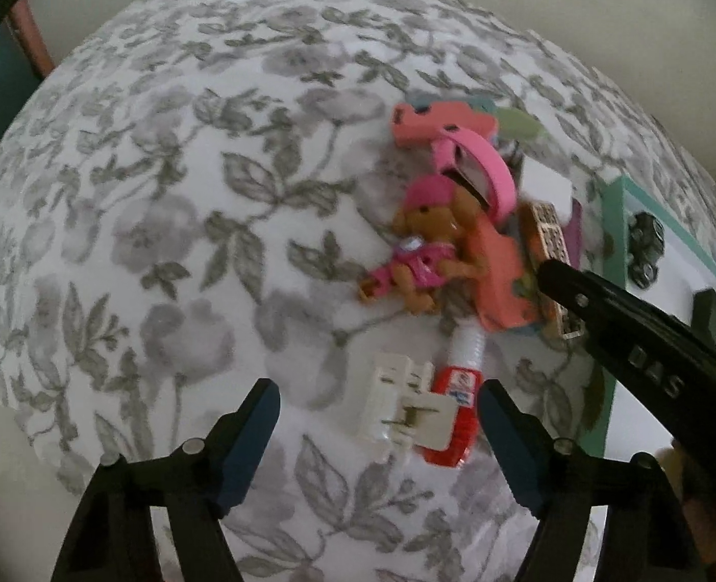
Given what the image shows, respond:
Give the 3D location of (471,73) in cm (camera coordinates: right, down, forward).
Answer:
(10.3, -20.6, 22.9)

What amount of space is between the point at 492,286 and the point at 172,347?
0.183m

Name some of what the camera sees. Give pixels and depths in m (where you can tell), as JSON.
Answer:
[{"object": "red glue bottle", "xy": [466, 406], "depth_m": 0.140}, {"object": "white plug adapter", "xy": [398, 405]}]

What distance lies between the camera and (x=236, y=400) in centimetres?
15.3

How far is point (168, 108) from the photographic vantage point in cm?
20.2

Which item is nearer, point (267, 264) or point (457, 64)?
point (267, 264)

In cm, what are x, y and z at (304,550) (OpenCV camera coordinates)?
(-3.3, 14.6, 13.1)

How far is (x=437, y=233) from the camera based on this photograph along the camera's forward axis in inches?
6.18

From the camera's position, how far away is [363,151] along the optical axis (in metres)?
0.196

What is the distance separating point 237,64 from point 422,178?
0.215 meters

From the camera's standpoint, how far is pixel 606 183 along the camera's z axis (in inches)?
8.30

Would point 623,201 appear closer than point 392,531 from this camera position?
No

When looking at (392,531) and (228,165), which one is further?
(228,165)

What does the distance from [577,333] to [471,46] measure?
30.7 centimetres

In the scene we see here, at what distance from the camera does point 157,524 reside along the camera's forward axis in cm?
12.6

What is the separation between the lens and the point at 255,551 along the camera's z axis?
128 millimetres

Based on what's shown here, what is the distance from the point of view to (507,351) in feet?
0.554

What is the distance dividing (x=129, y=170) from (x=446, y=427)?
276 millimetres
